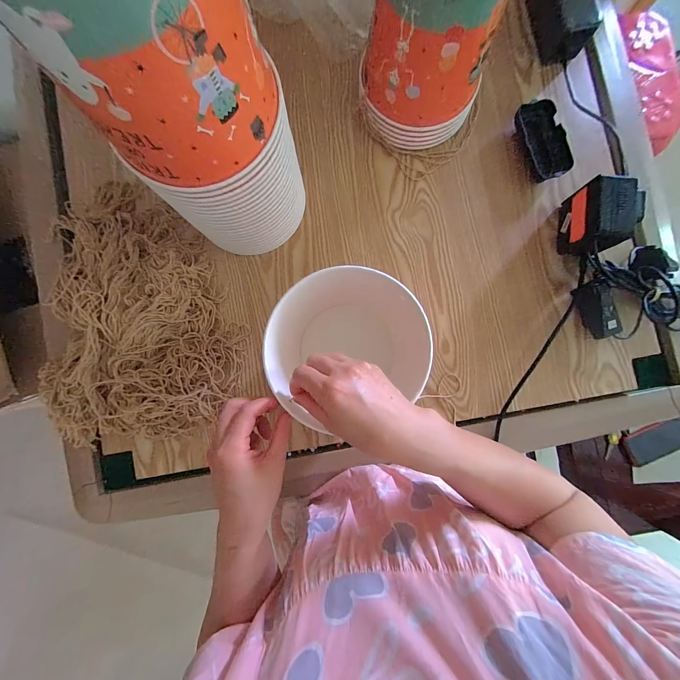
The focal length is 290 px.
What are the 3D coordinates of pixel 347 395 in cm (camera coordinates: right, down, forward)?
(0.6, 4.3, 22.5)

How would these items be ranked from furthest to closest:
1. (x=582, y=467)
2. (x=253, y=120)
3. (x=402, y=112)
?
(x=582, y=467) > (x=402, y=112) > (x=253, y=120)

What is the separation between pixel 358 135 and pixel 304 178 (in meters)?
0.10

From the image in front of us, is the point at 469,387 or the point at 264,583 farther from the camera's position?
the point at 469,387

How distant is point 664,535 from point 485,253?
84.2 cm

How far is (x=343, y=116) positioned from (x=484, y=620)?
0.59 meters

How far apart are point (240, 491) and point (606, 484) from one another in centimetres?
97.6

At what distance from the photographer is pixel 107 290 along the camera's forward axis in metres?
0.37

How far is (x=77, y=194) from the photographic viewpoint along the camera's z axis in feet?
1.41

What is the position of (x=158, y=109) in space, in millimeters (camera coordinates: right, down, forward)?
(-118, -150, 188)

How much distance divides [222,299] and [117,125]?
0.24 m

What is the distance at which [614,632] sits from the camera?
6.85 inches

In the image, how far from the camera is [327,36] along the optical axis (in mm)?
424

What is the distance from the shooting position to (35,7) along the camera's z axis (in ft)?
0.44

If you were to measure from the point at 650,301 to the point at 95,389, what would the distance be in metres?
0.74

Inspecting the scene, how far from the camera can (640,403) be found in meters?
0.65

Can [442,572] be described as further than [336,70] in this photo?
No

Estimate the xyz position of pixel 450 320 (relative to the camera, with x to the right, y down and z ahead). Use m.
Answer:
(0.157, -0.028, 0.412)

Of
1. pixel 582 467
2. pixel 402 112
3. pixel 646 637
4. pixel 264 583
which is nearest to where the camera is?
pixel 646 637

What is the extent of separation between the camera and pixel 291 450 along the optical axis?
16.26 inches

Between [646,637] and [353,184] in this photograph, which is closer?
[646,637]

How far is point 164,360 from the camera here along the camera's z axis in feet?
1.26

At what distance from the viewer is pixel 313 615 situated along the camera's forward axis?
242mm
